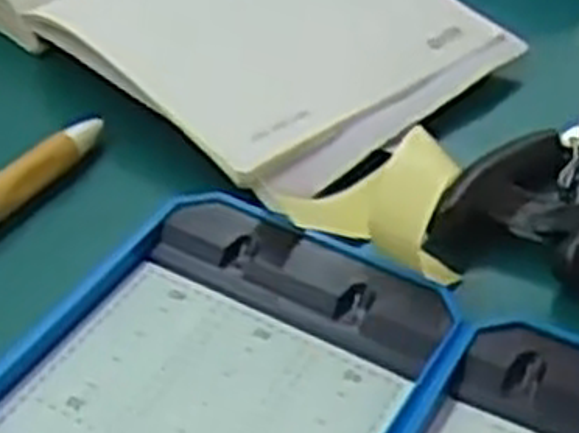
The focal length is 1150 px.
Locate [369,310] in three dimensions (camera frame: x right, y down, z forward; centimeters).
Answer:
(2.0, 2.4, 29.7)

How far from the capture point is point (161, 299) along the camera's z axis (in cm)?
30.0

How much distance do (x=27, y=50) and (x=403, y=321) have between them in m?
0.183

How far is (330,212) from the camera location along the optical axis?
0.334m

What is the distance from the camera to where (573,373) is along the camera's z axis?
0.282 m

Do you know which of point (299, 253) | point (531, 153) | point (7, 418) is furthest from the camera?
point (531, 153)

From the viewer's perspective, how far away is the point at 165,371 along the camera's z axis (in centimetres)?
28.2

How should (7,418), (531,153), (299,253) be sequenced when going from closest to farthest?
(7,418) → (299,253) → (531,153)

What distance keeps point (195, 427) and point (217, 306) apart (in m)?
0.040

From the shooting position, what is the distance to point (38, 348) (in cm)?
28.2

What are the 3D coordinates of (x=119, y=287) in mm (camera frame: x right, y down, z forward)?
(-45, 19, 302)

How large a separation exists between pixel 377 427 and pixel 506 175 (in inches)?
3.98

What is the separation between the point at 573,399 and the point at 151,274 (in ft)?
0.365

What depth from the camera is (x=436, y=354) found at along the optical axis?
0.286 metres

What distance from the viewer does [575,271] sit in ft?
1.022

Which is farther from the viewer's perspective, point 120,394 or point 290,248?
point 290,248

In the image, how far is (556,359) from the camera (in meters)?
0.285

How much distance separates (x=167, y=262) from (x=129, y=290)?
1.4cm

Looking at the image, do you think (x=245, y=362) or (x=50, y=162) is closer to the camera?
(x=245, y=362)

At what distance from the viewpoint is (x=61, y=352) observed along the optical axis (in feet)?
0.928

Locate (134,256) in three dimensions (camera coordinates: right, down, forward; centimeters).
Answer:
(-4.2, 1.1, 30.9)

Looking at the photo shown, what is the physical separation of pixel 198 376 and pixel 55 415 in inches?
1.41

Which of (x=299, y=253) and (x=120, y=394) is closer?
(x=120, y=394)
